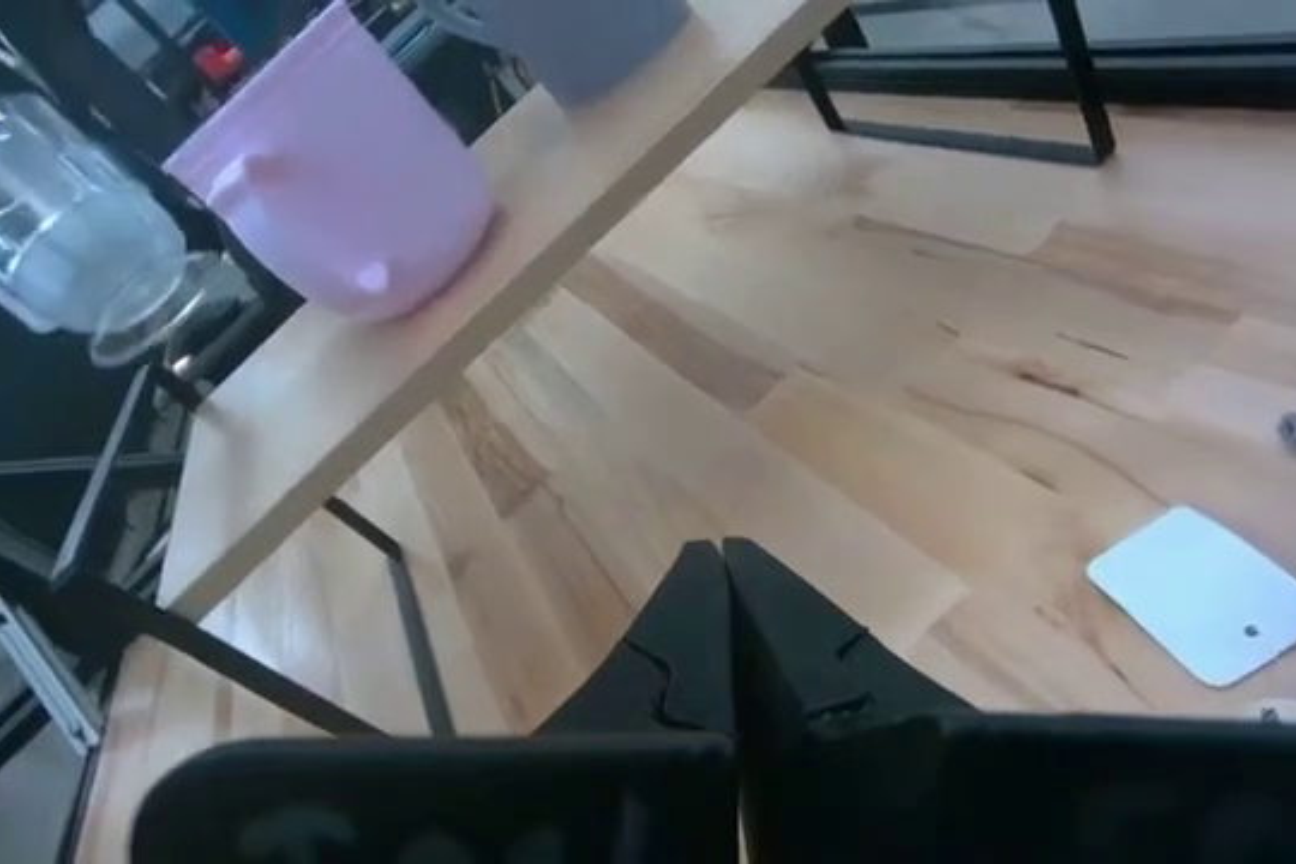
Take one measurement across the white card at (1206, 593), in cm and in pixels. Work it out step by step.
True size ≈ 3.8 cm
Edge pixels: (1158, 645), (1251, 545)
Apparent size = √((1251 − 1158)² + (645 − 545)²) = 137 px
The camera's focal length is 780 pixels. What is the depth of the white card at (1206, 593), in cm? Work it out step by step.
Depth = focal length × true size / apparent size = 780 × 3.8 / 137 = 21.6 cm
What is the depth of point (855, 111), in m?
0.506
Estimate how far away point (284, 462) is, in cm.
28.4
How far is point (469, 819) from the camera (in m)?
0.036
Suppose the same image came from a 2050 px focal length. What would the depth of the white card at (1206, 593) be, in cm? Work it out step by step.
Depth = focal length × true size / apparent size = 2050 × 3.8 / 137 = 56.9 cm
